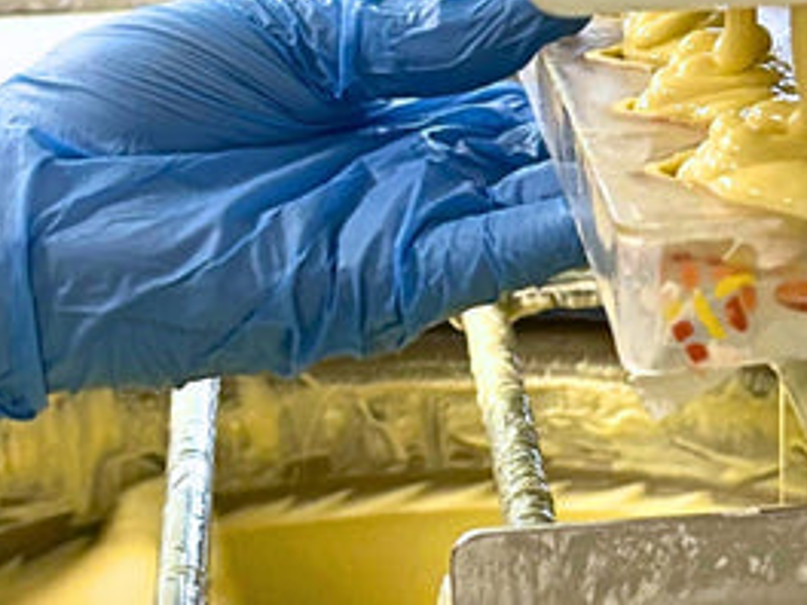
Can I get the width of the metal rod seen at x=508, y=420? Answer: 0.4 inches.
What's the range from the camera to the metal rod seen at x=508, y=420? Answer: 28.3 inches.
